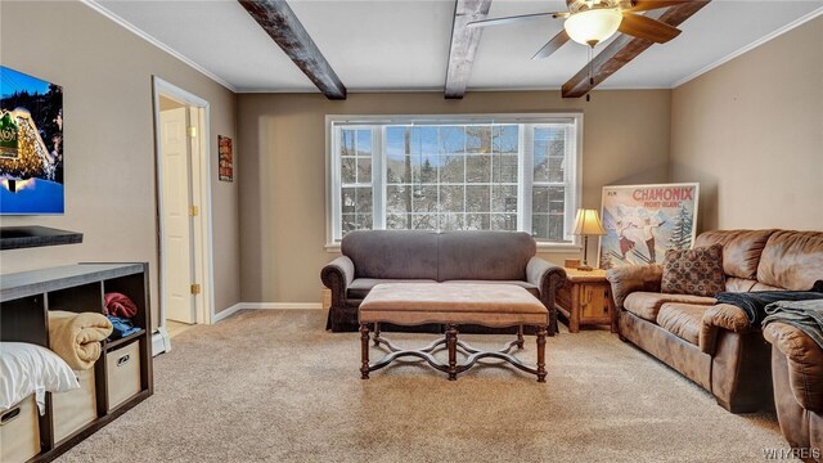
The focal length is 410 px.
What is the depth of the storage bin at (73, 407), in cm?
195.0
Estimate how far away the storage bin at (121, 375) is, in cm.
225.0
